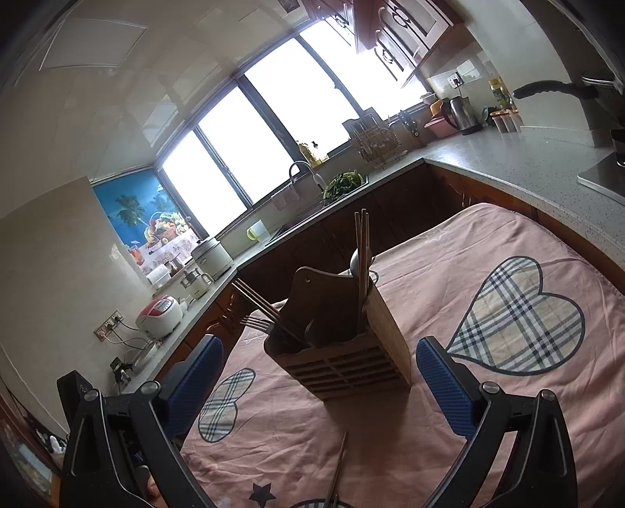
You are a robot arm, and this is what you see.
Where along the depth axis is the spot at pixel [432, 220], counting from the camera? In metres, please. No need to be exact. Looks like 1.3m.
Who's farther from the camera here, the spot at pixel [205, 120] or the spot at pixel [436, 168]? The spot at pixel [205, 120], I'd say.
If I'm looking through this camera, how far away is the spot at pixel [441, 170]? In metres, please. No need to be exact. I'd say 0.9m.
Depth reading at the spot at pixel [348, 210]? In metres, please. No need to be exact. Roughly 1.4m from the viewpoint.
